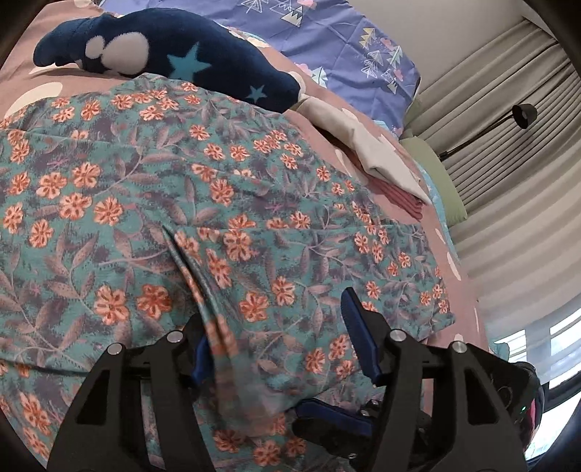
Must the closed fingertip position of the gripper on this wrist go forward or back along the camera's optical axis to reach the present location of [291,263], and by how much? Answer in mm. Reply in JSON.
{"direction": "forward", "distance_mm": 21}

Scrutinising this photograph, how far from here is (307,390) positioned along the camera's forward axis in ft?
0.369

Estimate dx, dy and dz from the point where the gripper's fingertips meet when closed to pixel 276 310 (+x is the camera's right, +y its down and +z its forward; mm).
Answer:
(-7, 9, -2)

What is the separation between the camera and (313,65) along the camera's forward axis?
0.684m

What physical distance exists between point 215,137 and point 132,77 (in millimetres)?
146

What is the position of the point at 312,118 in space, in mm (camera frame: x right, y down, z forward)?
(41, -199, 340)

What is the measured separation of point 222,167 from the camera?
0.493ft

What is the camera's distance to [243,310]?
0.378 ft

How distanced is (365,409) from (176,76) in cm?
35.8

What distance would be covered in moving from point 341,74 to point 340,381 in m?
1.010

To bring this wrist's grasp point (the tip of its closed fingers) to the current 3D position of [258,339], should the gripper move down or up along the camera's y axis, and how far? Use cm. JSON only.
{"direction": "down", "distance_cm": 2.2}

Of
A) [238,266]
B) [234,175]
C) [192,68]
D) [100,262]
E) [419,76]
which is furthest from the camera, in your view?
[419,76]

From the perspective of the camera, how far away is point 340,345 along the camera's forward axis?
143mm

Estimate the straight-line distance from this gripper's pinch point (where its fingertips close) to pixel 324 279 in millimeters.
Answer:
42

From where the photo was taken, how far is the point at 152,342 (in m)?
0.081

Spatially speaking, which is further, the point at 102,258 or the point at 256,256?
the point at 256,256

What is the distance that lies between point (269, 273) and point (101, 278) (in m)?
0.098

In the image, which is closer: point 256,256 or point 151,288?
point 151,288

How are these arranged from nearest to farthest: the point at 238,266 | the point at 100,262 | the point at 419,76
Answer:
the point at 100,262 → the point at 238,266 → the point at 419,76

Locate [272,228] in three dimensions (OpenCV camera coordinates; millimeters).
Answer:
(-11, -5, 154)

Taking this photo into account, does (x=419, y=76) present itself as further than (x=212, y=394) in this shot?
Yes

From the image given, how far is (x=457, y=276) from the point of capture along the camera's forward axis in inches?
14.07

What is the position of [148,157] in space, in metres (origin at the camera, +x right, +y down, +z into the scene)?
(-0.087, -0.049, 0.113)

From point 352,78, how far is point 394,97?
28.4cm

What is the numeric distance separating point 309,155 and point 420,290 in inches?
7.61

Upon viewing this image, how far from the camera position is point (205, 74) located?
0.188 metres

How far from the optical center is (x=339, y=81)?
75.2cm
